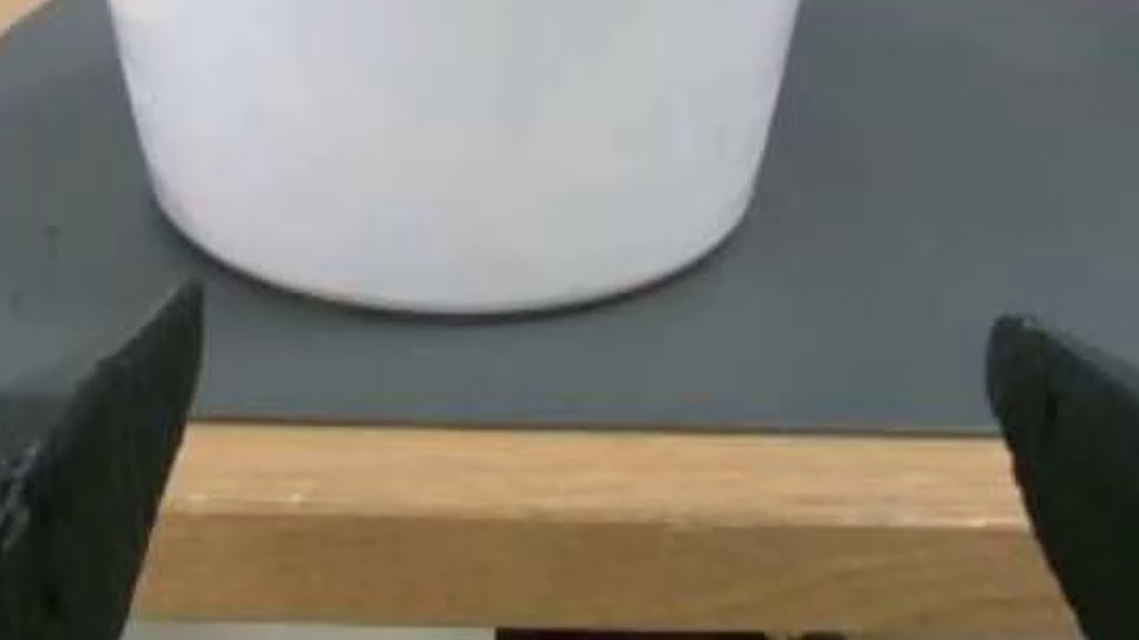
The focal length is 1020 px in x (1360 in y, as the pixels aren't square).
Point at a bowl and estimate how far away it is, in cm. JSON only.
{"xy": [451, 30], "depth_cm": 23.1}
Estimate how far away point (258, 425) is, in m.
0.241
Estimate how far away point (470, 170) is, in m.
0.248
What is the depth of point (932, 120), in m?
0.403
